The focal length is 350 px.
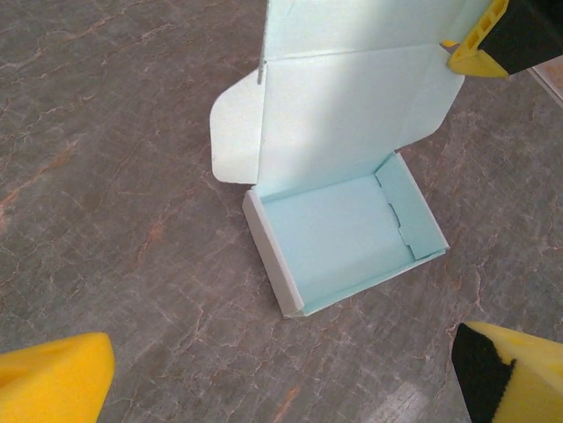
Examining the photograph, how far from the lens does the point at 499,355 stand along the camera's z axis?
0.246 feet

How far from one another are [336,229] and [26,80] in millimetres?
308

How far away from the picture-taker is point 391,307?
0.31m

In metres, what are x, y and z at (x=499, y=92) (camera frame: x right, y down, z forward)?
(0.302, -0.163, 0.466)

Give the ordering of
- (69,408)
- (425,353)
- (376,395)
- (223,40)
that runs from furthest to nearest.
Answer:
(223,40)
(425,353)
(376,395)
(69,408)

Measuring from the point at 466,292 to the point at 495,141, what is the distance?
20.9 centimetres

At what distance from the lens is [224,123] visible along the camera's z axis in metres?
0.21

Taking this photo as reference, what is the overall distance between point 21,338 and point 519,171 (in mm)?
525

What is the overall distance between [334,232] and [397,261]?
0.07 meters

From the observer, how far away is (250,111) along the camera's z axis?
20.7 centimetres

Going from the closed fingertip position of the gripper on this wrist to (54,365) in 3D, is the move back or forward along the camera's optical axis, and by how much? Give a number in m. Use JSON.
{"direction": "back", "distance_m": 0.021}

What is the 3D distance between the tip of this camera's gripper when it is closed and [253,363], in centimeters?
19.3

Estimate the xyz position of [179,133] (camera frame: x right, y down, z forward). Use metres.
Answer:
(-0.091, -0.074, 0.323)

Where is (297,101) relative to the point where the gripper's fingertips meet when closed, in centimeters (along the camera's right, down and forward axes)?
(1.2, -10.3, 12.0)

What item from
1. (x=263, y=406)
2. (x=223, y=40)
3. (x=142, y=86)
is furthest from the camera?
(x=223, y=40)

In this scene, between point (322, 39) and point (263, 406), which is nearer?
point (322, 39)

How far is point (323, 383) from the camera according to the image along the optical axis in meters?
0.27

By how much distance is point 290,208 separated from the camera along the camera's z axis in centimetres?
31.9

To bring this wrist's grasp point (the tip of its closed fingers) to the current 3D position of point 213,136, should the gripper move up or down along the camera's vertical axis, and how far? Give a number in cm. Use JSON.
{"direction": "up", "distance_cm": 8.2}

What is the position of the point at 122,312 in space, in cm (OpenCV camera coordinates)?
(-11.5, 7.5, 25.7)

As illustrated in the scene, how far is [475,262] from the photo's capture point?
35.4 centimetres

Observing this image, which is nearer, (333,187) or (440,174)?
(333,187)

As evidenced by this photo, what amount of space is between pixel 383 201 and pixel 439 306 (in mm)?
112

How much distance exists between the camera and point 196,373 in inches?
10.03

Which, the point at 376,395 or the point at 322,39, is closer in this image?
the point at 322,39

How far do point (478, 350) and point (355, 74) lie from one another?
0.589 ft

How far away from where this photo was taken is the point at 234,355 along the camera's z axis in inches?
10.45
